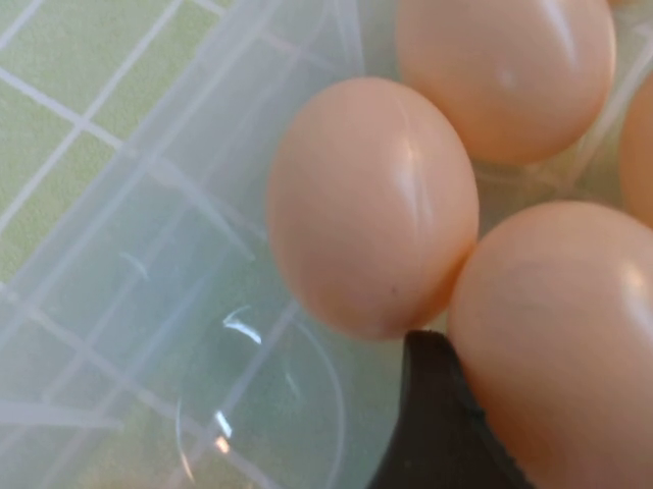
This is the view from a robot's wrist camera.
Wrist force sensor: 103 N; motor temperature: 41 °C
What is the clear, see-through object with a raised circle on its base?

A plastic container

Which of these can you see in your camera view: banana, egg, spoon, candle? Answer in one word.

Egg

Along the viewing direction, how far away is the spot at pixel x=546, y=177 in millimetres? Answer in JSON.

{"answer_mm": 149}

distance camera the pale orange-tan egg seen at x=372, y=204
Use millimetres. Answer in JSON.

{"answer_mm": 107}

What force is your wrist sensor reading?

My wrist force sensor is reading 103 N.

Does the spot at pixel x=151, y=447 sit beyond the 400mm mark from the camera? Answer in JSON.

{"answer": false}

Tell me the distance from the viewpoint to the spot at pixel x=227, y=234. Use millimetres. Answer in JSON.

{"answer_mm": 160}

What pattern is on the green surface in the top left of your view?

A grid of pale lines

